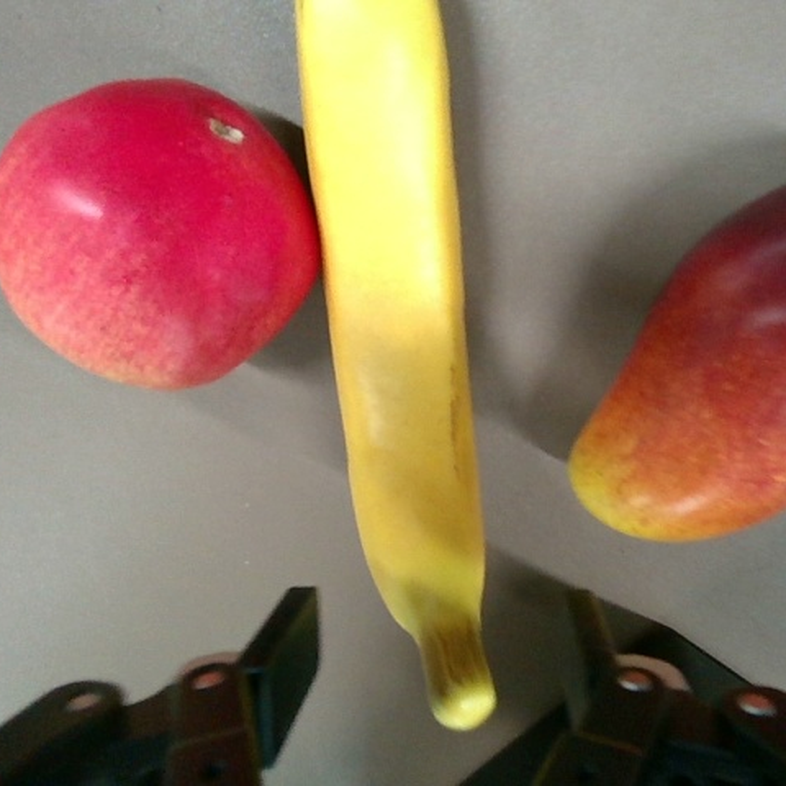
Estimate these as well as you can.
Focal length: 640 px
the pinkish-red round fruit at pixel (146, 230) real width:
7.5 cm
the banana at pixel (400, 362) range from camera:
17.5 cm
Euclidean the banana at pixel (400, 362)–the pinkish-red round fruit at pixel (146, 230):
6.9 cm
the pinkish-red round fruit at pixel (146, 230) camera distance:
13.9 cm
